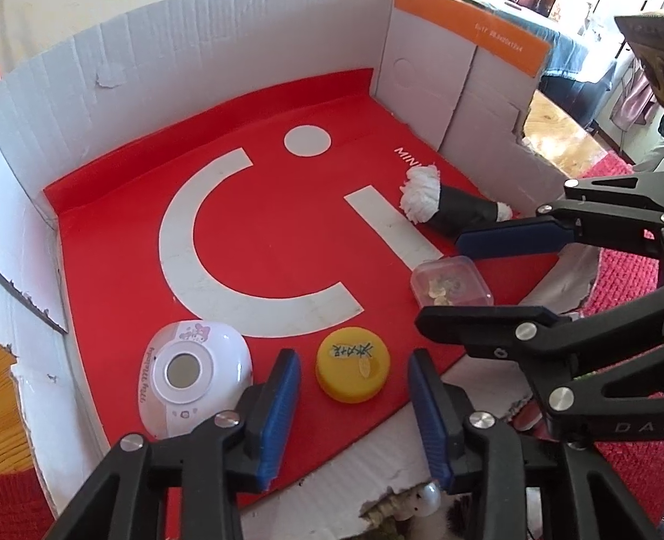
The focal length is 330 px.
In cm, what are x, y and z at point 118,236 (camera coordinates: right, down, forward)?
(-12.4, -2.0, 16.3)

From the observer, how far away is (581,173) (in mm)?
259

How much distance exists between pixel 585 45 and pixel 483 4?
0.67 meters

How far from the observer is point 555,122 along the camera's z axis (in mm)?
312

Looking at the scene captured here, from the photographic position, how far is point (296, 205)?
186 millimetres

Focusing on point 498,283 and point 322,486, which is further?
point 498,283

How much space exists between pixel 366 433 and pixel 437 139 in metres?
0.20

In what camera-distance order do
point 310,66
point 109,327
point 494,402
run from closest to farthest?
point 494,402
point 109,327
point 310,66

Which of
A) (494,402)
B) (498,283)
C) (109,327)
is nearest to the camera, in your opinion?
(494,402)

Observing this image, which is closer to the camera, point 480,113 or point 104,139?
point 104,139

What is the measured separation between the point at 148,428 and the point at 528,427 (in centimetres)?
15.7

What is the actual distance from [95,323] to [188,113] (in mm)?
136

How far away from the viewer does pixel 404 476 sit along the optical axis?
0.09 m

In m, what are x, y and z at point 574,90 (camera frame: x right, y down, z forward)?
(1.159, -0.887, 1.113)

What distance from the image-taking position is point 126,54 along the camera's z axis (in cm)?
12.8

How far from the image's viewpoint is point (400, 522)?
0.10m

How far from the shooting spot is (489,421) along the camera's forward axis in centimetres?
7.2

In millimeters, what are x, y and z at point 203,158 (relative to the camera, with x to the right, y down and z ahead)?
(-85, -73, 199)

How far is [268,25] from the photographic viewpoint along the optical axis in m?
0.16

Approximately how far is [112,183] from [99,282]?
6.9 cm

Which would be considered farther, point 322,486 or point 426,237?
point 426,237

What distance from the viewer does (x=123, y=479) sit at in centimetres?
5.4

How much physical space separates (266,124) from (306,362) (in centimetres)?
16.8
